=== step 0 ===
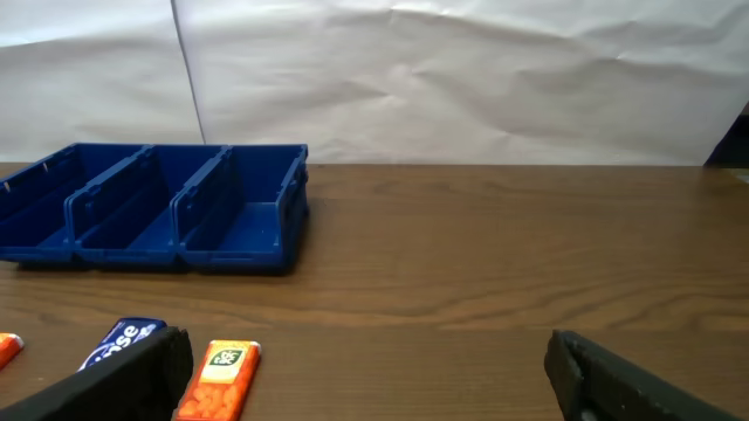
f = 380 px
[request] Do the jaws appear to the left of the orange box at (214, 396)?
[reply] No.
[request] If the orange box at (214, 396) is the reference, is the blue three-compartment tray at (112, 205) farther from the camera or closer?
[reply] Farther.
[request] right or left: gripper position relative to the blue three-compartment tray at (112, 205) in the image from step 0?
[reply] Right.
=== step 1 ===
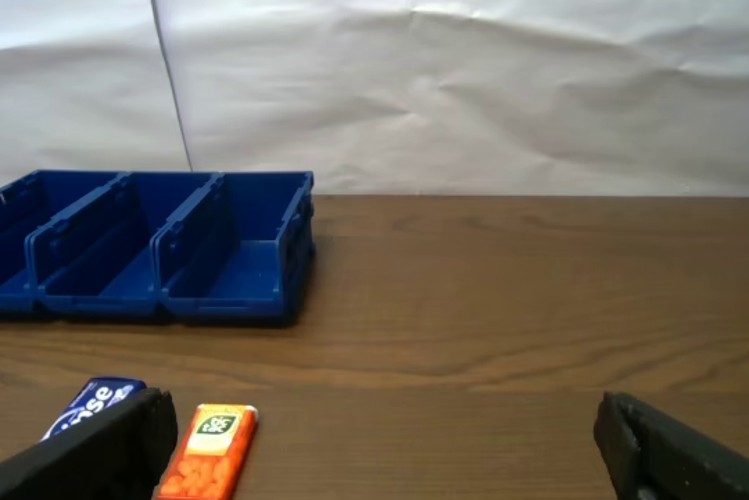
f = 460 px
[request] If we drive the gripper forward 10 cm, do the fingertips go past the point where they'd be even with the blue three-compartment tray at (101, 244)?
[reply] No.
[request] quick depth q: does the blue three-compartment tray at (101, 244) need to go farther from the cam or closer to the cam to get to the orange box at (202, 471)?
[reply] Closer.
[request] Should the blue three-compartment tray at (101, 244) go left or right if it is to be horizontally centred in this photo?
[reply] Right.
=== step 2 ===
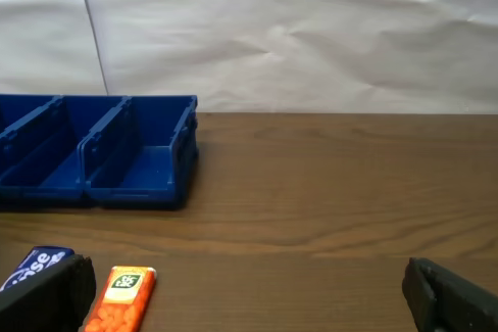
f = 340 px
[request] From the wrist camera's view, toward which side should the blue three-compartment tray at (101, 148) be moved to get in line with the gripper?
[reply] Right.
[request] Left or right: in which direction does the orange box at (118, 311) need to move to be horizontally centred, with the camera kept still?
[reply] Right.
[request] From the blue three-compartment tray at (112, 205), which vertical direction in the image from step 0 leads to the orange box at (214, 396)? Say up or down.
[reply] Down.
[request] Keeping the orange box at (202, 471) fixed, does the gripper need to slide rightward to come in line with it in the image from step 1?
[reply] No.
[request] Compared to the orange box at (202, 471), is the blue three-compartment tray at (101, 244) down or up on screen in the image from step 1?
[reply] Up.
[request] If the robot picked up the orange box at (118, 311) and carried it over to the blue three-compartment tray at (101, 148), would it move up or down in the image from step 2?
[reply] Up.
